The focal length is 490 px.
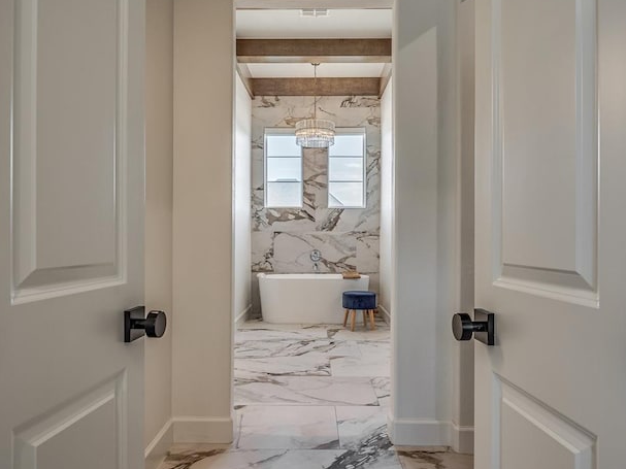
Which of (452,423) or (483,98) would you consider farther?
(452,423)

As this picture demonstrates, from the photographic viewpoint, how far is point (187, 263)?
2.62 m

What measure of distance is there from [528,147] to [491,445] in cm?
62

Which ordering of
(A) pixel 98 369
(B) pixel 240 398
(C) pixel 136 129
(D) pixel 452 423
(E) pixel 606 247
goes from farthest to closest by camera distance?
(B) pixel 240 398 → (D) pixel 452 423 → (C) pixel 136 129 → (A) pixel 98 369 → (E) pixel 606 247

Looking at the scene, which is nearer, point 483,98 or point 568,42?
point 568,42

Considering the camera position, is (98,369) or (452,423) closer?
(98,369)

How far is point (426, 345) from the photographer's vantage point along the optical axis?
262cm

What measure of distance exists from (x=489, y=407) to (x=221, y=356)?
1.81 m

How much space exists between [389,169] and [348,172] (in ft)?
3.31

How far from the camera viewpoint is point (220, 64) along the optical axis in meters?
2.60

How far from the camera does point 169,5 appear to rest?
253 centimetres

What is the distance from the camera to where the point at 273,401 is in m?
3.28

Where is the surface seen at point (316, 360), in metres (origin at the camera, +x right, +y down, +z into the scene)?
(0.03, 1.14, 4.46)

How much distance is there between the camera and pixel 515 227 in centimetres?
93

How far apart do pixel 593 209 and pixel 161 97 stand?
215cm

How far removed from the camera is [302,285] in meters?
6.33

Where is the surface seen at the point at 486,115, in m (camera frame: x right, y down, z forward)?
(0.37, -0.26, 1.06)

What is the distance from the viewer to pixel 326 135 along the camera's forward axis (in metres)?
6.00

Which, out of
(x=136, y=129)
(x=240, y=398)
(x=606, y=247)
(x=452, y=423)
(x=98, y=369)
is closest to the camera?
(x=606, y=247)

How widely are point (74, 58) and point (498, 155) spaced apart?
32.0 inches

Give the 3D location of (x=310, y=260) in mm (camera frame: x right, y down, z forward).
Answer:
(-30, 376, 7146)

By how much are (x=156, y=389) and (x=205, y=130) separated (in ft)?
4.38

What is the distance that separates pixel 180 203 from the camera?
2.61 metres
